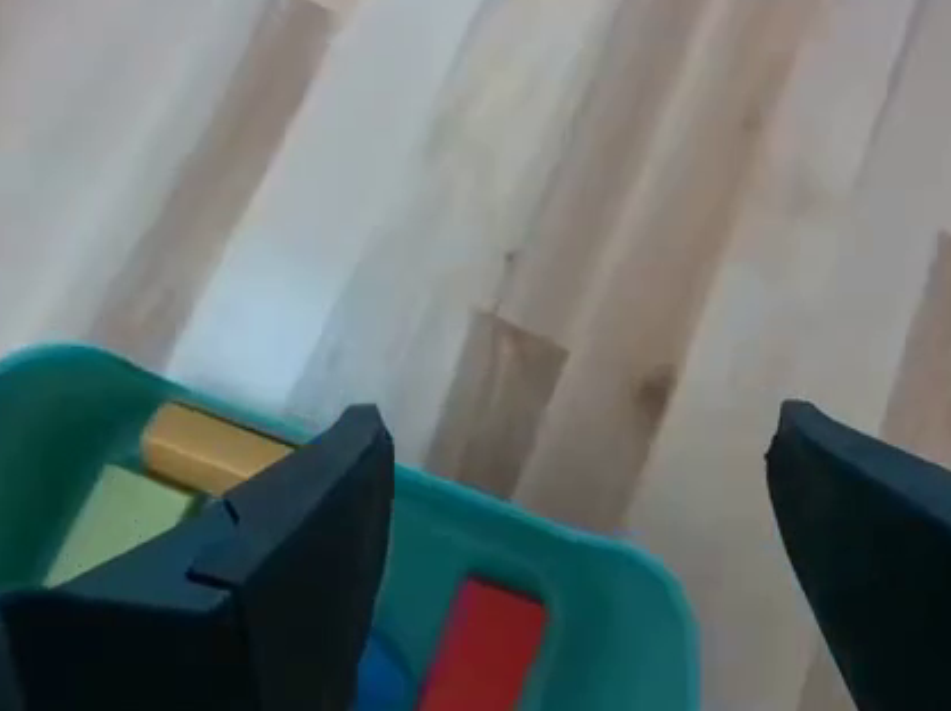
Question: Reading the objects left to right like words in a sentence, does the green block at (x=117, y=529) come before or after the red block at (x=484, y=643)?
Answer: Before.

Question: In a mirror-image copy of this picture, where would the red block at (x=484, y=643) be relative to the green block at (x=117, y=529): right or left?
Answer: Left.

